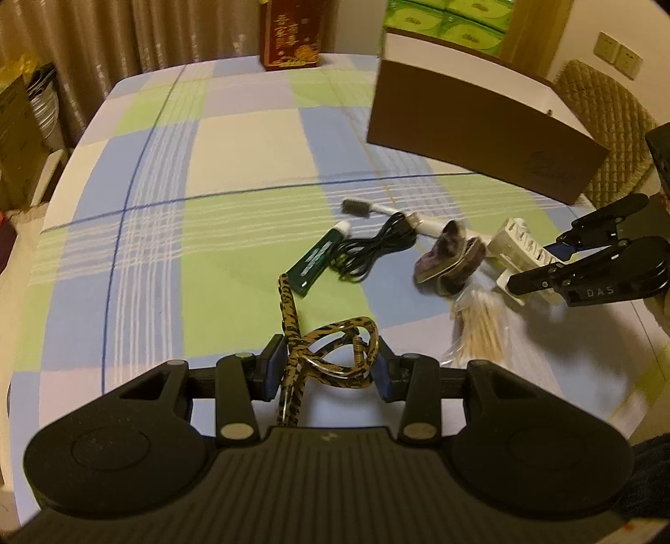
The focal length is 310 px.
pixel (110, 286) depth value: 0.230m
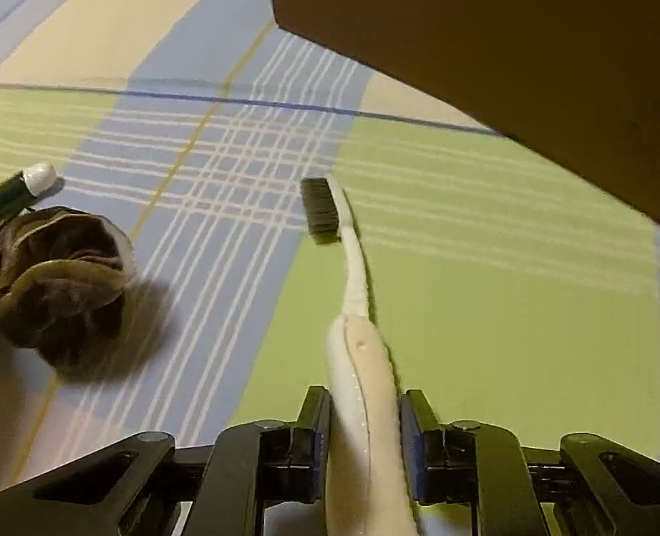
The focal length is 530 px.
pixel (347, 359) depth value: 0.143m
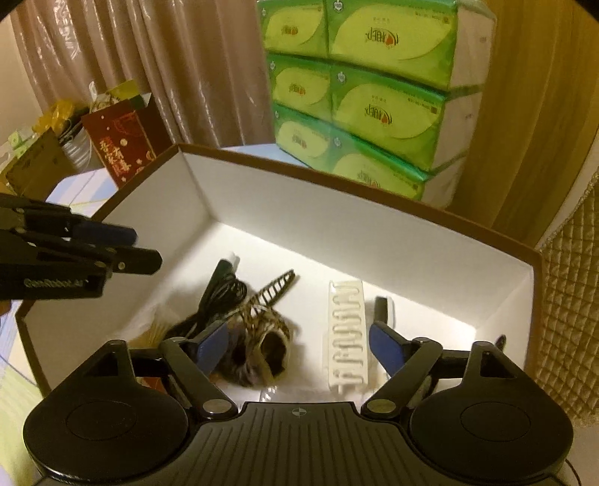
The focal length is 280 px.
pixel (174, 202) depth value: 0.282m
